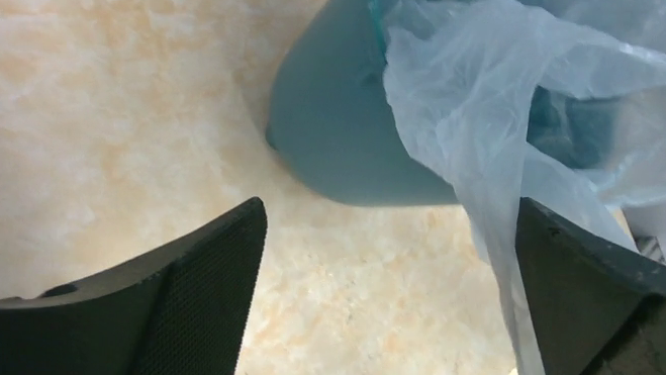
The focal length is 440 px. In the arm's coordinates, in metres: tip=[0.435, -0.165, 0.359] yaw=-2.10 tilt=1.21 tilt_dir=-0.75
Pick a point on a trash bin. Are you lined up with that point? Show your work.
Trash bin: pixel (333, 136)
Spot straight below the gripper: (210, 253)
Offset right in the image: about 0.051 m
Offset up in the image: about 0.082 m
Image right, in the arm's axes = (cos(yaw), sin(yaw)) = (cos(-2.10), sin(-2.10)) = (-0.505, -0.863)
Image up, in the arm's axes = (-sin(yaw), cos(yaw)) = (0.863, -0.505)
Move = offset right * image right + offset up * image up = 0.051 * (-0.505, -0.863) + 0.082 * (0.863, -0.505) = (0.045, -0.085) m
Goal = tip + move = (0.435, -0.165) + (0.045, -0.085) = (0.480, -0.250) m
Distance to move = sqrt(0.045^2 + (-0.085)^2) = 0.096 m
Lined up (within 0.02 m)? 0.096 >= 0.02, so no
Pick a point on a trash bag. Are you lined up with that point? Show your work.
Trash bag: pixel (565, 112)
Spot straight below the gripper: (210, 253)
Offset right in the image: about 0.202 m
Offset up in the image: about 0.102 m
Image right, in the arm's axes = (cos(yaw), sin(yaw)) = (cos(-2.10), sin(-2.10)) = (-0.505, -0.863)
Image up, in the arm's axes = (-sin(yaw), cos(yaw)) = (0.863, -0.505)
Move = offset right * image right + offset up * image up = 0.202 * (-0.505, -0.863) + 0.102 * (0.863, -0.505) = (-0.014, -0.226) m
Goal = tip + move = (0.435, -0.165) + (-0.014, -0.226) = (0.421, -0.391) m
Distance to move = sqrt((-0.014)^2 + (-0.226)^2) = 0.226 m
Lined up (within 0.02 m)? 0.226 >= 0.02, so no
